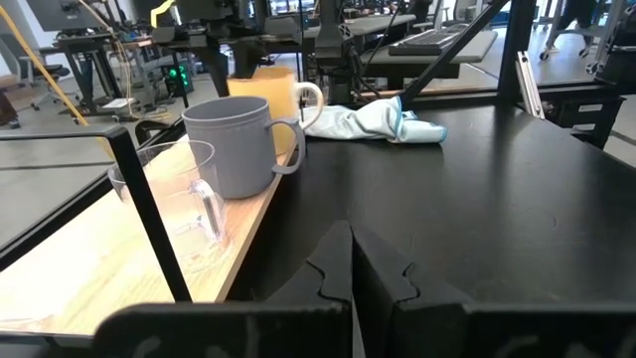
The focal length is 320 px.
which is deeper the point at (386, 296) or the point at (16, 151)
The point at (16, 151), by depth.
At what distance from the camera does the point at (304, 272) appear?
The point at (304, 272) sits about 2.7 in away.
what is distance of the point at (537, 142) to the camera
That's 19.8 in.
